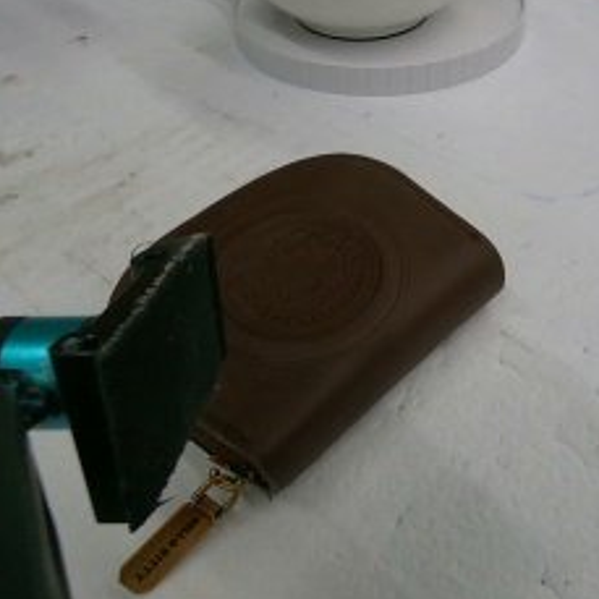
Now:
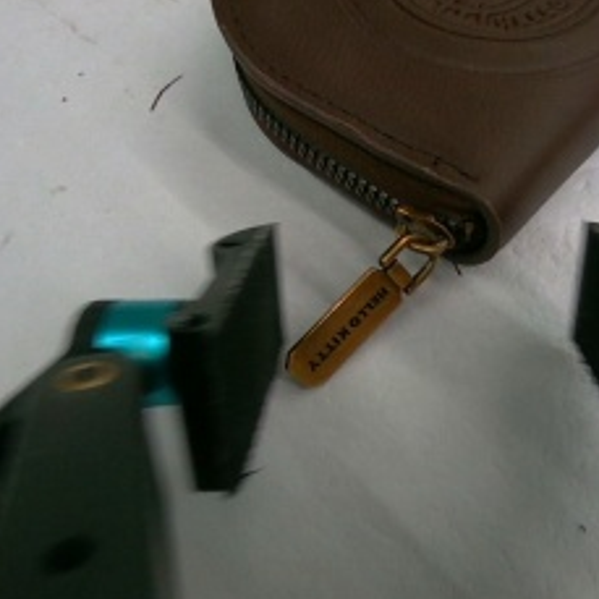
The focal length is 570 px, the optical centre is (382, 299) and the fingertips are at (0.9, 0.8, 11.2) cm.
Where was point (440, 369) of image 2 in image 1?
[240, 579]
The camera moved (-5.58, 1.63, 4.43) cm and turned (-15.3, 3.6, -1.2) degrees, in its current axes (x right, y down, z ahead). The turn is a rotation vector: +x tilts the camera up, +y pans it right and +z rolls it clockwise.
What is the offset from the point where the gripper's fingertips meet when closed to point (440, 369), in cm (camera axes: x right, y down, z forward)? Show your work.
In image 1: (240, 579)
Lens distortion: small
Corrected for the turn = (240, 579) rotated by (15.3, -3.6, 1.2) degrees = (211, 408)
Parallax in x = 211 - 440 = -229 px
Pixels from centre = 211 - 382 = -171 px
Depth = (focal length * move right - pixels from centre * move ahead) / parallax = (570 * (-5.58) - (-171) * 4.43) / (-229) = (-3180.6 - (-757.53)) / (-229) = -2423.07 / (-229) = 10.6 cm
Right of the camera = (x - centre x) * depth / focal length = (440 - 382) * 10.6 / 570 = 1.1 cm
Down from the camera = (y - centre y) * depth / focal length = (369 - 299) * 10.6 / 570 = 1.3 cm
From the fingertips = (right, down, depth) - fingertips = (1.1, 1.3, 10.6) - (0.9, 0.8, 11.2) = (0.2, 0.5, -0.6) cm
Would closing now pinch that exact spot? yes
